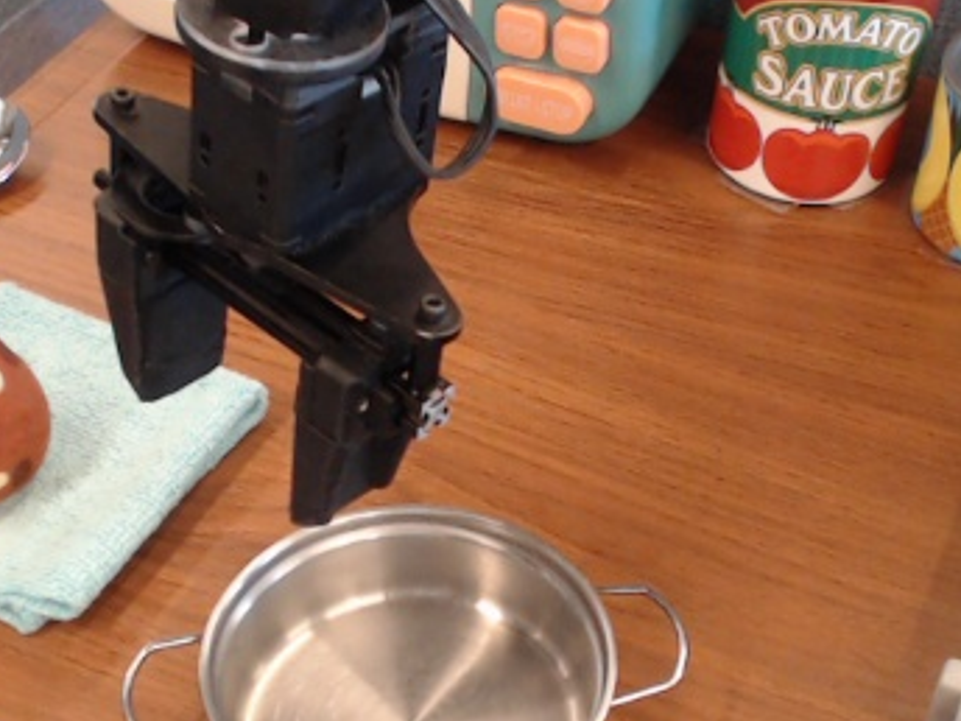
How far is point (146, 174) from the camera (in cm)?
36.8
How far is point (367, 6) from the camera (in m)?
0.319
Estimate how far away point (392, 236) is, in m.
0.346
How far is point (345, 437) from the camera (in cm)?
34.5
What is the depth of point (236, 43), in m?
0.304
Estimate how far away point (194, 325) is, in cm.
39.6
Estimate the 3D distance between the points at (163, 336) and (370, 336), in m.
0.072
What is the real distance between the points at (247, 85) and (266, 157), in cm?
1.4
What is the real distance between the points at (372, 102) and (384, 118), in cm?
0.6
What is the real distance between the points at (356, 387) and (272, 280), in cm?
3.8
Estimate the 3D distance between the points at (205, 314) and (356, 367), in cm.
7.4
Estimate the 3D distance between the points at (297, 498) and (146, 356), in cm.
5.3
